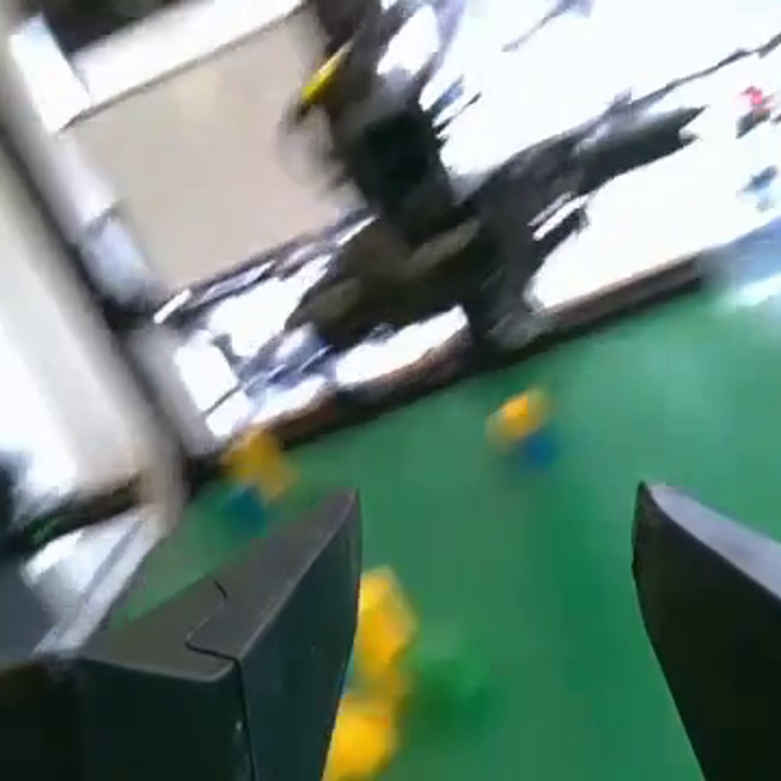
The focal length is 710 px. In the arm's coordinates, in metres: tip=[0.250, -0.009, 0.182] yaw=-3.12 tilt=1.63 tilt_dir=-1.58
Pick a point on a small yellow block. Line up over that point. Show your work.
Small yellow block: pixel (363, 749)
Spot straight below the gripper: below the image
Error right in the image ≈ -0.118 m
Error up in the image ≈ 0.169 m
Image right, in the arm's axes = (cos(yaw), sin(yaw)) = (cos(-3.12), sin(-3.12)) = (-1.000, -0.022)
Image up, in the arm's axes = (-sin(yaw), cos(yaw)) = (0.022, -1.000)
Move = error right × image right + error up × image up = -0.118 × (-1.000, -0.022) + 0.169 × (0.022, -1.000) = (0.122, -0.166) m
New position = tip + move = (0.250, -0.009) + (0.122, -0.166) = (0.372, -0.175) m
Distance to move = √(0.122² + (-0.166)²) = 0.206 m
Already lined up (within 0.02 m)? 0.206 ≥ 0.02, so no
